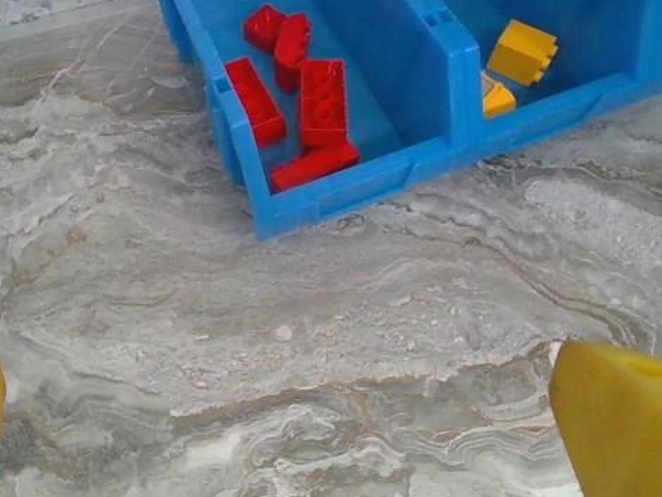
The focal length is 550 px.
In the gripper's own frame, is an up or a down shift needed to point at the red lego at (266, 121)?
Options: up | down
down
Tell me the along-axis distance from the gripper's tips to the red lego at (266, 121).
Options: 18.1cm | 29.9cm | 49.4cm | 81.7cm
29.9cm
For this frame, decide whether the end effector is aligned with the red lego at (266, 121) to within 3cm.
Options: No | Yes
No
